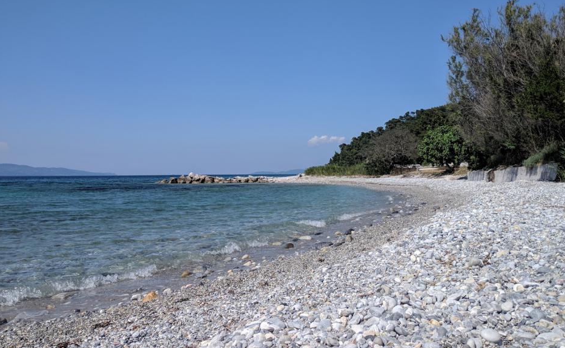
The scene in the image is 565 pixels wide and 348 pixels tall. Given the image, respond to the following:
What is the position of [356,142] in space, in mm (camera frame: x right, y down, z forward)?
(13449, -5772, 72641)

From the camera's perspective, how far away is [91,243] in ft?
36.2

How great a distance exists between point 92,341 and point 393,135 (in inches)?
2065

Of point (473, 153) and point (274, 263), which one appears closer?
point (274, 263)

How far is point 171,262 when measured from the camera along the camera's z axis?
8.97 m

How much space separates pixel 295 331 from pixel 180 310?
2.26 meters

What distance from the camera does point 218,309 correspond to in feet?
17.2

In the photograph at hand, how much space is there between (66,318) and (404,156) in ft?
168

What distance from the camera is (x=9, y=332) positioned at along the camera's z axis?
5.14m

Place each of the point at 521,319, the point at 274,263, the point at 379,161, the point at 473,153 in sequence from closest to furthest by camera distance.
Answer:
the point at 521,319, the point at 274,263, the point at 473,153, the point at 379,161

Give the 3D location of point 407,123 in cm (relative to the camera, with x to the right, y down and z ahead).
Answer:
(1949, -789, 6241)

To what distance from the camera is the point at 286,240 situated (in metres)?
11.5

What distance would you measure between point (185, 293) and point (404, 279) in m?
3.54

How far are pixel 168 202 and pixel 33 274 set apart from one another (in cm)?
1754

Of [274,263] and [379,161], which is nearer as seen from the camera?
[274,263]

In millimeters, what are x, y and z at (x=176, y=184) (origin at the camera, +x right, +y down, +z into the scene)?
(-17639, 1694, 65418)

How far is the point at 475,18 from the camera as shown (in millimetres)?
23298

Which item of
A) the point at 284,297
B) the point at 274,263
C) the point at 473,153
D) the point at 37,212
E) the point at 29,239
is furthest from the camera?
the point at 473,153

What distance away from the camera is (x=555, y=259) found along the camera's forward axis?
16.6 feet

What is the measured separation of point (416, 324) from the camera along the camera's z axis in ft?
12.0

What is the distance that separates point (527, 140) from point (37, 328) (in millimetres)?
22823

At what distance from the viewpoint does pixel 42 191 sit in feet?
133

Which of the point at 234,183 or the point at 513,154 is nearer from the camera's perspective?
the point at 513,154
